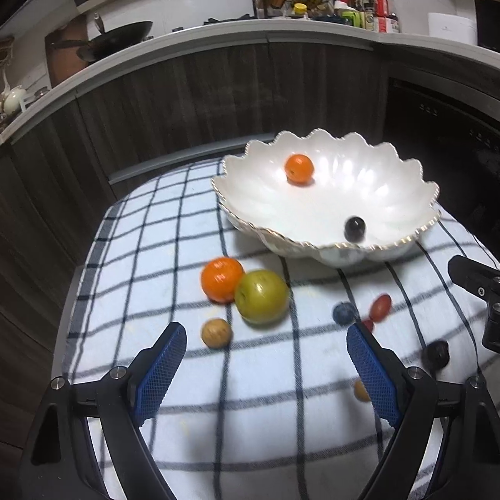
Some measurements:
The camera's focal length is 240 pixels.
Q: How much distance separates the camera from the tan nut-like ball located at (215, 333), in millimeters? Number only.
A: 190
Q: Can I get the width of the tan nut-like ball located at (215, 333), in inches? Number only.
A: 1.1
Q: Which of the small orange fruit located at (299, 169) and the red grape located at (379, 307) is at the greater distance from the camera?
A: small orange fruit
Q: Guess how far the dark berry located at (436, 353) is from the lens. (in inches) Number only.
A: 5.9
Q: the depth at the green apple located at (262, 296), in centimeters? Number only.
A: 18.9
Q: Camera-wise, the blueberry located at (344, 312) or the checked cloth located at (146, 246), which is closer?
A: blueberry
